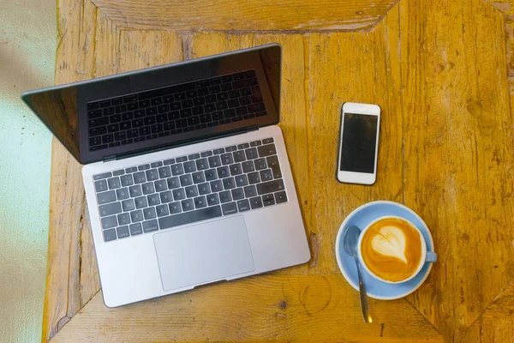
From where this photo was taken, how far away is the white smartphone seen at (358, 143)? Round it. The white smartphone seen at (358, 143) sits about 88 cm away.
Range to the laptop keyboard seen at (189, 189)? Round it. It's 86 cm away.
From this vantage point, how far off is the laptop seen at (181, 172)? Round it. Roughly 87 cm from the viewpoint.
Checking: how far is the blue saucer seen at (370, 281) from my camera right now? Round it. 84 cm.
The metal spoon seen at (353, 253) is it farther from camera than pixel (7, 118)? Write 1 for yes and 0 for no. 0
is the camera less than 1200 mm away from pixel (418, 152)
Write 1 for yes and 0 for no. 1
